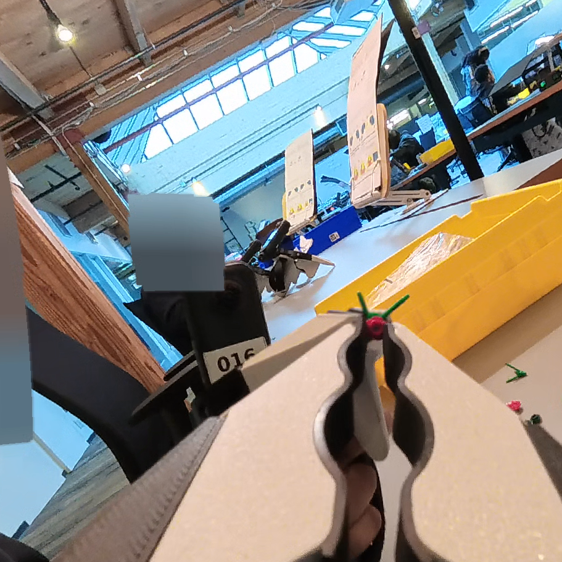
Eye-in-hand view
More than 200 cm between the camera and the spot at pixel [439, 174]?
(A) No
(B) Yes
(B) Yes
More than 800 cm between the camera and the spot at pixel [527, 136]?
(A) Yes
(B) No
(B) No
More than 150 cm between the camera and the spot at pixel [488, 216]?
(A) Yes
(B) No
(B) No
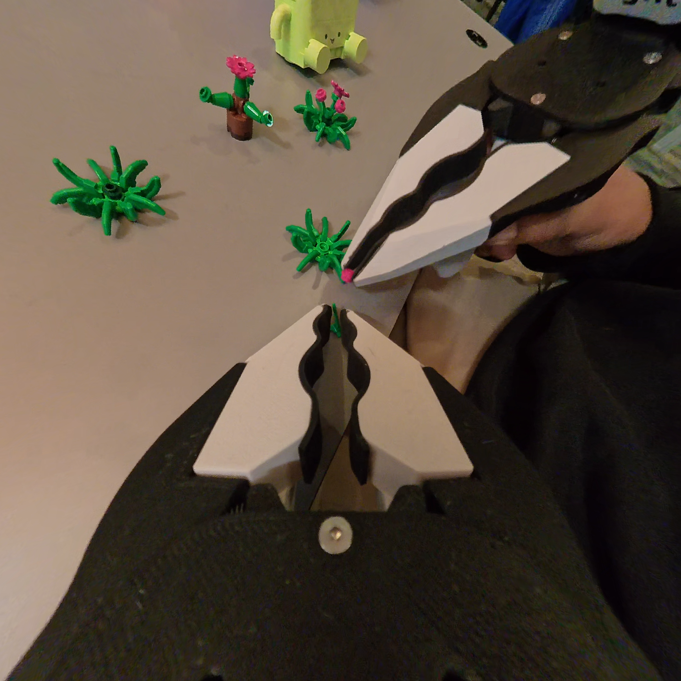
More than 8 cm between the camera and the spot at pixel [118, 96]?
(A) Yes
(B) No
(A) Yes
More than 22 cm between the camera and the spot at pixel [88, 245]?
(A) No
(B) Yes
(A) No
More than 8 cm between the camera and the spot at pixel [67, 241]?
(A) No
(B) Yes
(B) Yes
